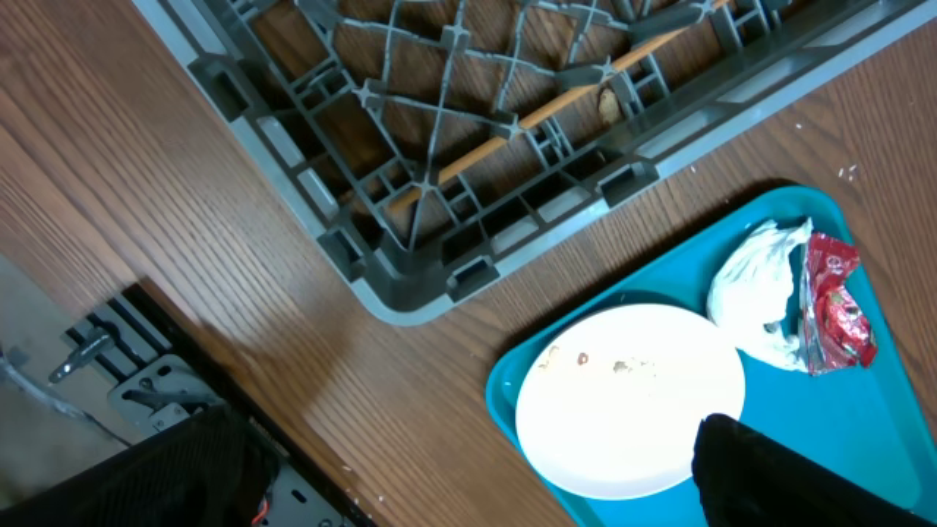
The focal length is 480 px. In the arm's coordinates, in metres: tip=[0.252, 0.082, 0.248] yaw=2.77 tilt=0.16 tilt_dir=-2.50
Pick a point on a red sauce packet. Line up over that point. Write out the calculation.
Red sauce packet: pixel (838, 341)
Spot straight below the gripper: (438, 200)
Gap right in the picture ~ 0.318 m
Gap up in the picture ~ -0.111 m
Picture right, in the arm's axes = (cos(yaw), sin(yaw)) = (cos(2.77), sin(2.77)) = (-0.932, 0.363)
Picture up, in the arm's axes = (-sin(yaw), cos(yaw)) = (-0.363, -0.932)
Move = gap right * picture right + gap up * picture up = 0.318 * (-0.932, 0.363) + (-0.111) * (-0.363, -0.932) = (-0.256, 0.219) m
Target = tip + move = (0.252, 0.082) + (-0.256, 0.219) = (-0.004, 0.301) m
Length of the move = sqrt((-0.256)**2 + 0.219**2) = 0.337 m
Lined up already (within 0.02 m)? 0.337 >= 0.02, so no
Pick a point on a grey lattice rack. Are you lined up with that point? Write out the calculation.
Grey lattice rack: pixel (412, 273)
Spot straight below the gripper: (438, 200)
Gap right in the picture ~ -0.018 m
Gap up in the picture ~ -0.038 m
Picture right, in the arm's axes = (cos(yaw), sin(yaw)) = (cos(2.77), sin(2.77)) = (-0.932, 0.363)
Picture up, in the arm's axes = (-sin(yaw), cos(yaw)) = (-0.363, -0.932)
Move = gap right * picture right + gap up * picture up = -0.018 * (-0.932, 0.363) + (-0.038) * (-0.363, -0.932) = (0.031, 0.029) m
Target = tip + move = (0.252, 0.082) + (0.031, 0.029) = (0.283, 0.111) m
Length of the move = sqrt(0.031**2 + 0.029**2) = 0.042 m
Lined up (within 0.02 m)? 0.042 >= 0.02, so no
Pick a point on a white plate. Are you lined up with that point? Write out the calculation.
White plate: pixel (636, 372)
Spot straight below the gripper: (438, 200)
Gap right in the picture ~ 0.160 m
Gap up in the picture ~ -0.143 m
Picture right, in the arm's axes = (cos(yaw), sin(yaw)) = (cos(2.77), sin(2.77)) = (-0.932, 0.363)
Picture up, in the arm's axes = (-sin(yaw), cos(yaw)) = (-0.363, -0.932)
Move = gap right * picture right + gap up * picture up = 0.160 * (-0.932, 0.363) + (-0.143) * (-0.363, -0.932) = (-0.097, 0.191) m
Target = tip + move = (0.252, 0.082) + (-0.097, 0.191) = (0.155, 0.273) m
Length of the move = sqrt((-0.097)**2 + 0.191**2) = 0.214 m
Lined up (within 0.02 m)? 0.214 >= 0.02, so no
